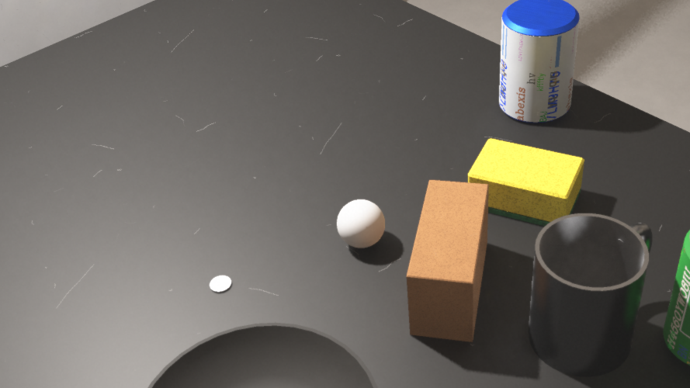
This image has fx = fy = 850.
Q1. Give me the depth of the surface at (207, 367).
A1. approx. 0.649 m

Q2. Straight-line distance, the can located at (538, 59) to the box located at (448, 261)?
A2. approx. 0.276 m

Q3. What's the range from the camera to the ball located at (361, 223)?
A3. approx. 0.731 m

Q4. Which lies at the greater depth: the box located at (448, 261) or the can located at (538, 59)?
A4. the can

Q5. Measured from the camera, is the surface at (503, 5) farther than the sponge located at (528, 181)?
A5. yep

